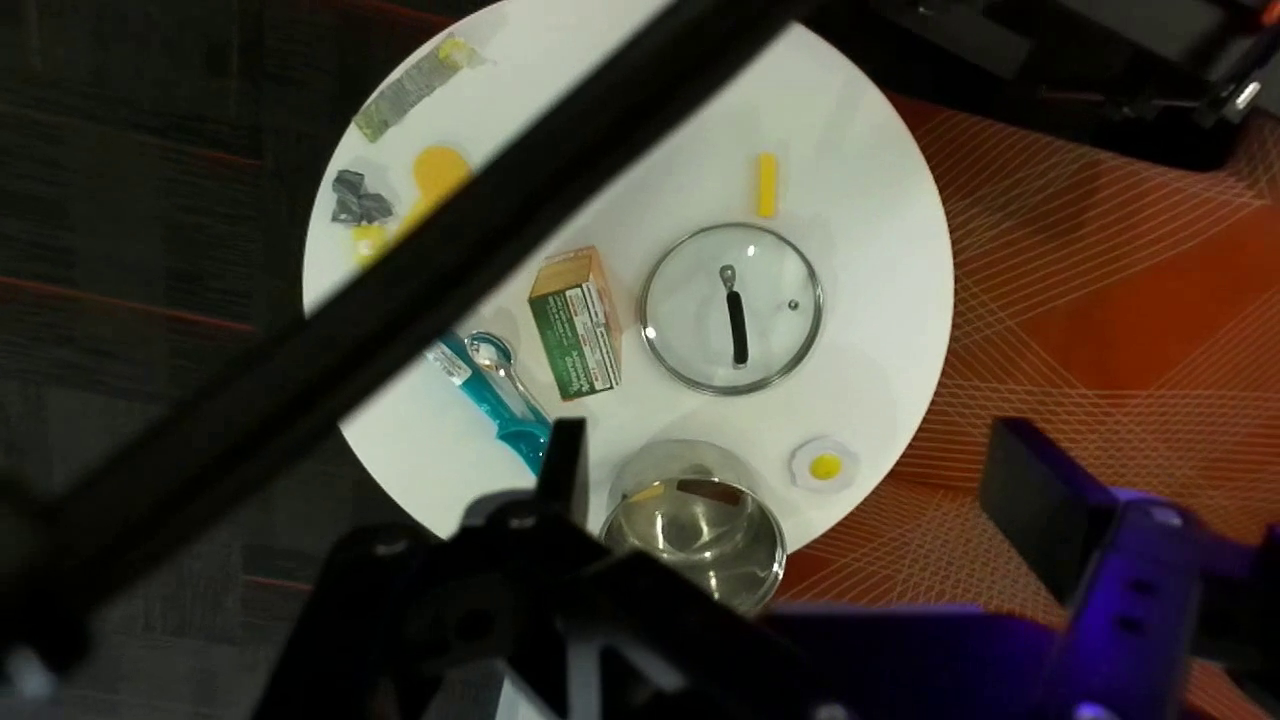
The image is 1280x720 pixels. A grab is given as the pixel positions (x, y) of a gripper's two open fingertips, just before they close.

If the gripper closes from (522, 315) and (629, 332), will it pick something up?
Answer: Yes

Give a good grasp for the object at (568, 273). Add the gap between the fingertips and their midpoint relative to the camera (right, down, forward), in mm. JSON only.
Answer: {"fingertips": [[536, 340], [621, 318]], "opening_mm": 72, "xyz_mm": [-54, -26, 595]}

